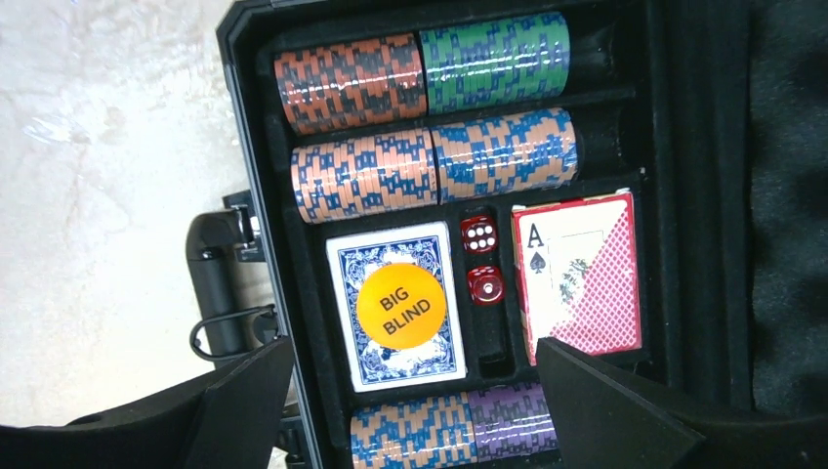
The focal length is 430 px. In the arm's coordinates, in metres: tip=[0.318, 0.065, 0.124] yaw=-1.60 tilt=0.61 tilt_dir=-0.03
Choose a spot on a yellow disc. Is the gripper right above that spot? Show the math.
Yellow disc: pixel (400, 300)
Going straight down, the gripper lands at: (415, 286)
Error right in the image ≈ -0.008 m
Error up in the image ≈ -0.007 m
Image right, in the arm's axes = (cos(yaw), sin(yaw)) = (cos(-1.60), sin(-1.60)) = (-0.029, -1.000)
Image up, in the arm's axes = (-sin(yaw), cos(yaw)) = (1.000, -0.029)
Move = error right · image right + error up · image up = -0.008 · (-0.029, -1.000) + (-0.007) · (1.000, -0.029) = (-0.007, 0.008) m
New position = tip + move = (0.318, 0.065) + (-0.007, 0.008) = (0.311, 0.073) m
Distance to move = √((-0.007)² + 0.008²) = 0.011 m
Lined up (within 0.02 m)? 0.011 < 0.02, so yes
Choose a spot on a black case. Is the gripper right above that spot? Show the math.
Black case: pixel (653, 98)
Going straight down, the gripper lands at: (415, 286)
Error right in the image ≈ 0.117 m
Error up in the image ≈ 0.096 m
Image right, in the arm's axes = (cos(yaw), sin(yaw)) = (cos(-1.60), sin(-1.60)) = (-0.029, -1.000)
Image up, in the arm's axes = (-sin(yaw), cos(yaw)) = (1.000, -0.029)
Move = error right · image right + error up · image up = 0.117 · (-0.029, -1.000) + 0.096 · (1.000, -0.029) = (0.093, -0.120) m
New position = tip + move = (0.318, 0.065) + (0.093, -0.120) = (0.411, -0.055) m
Distance to move = √(0.093² + (-0.120)²) = 0.152 m
Lined up (within 0.02 m)? 0.152 ≥ 0.02, so no
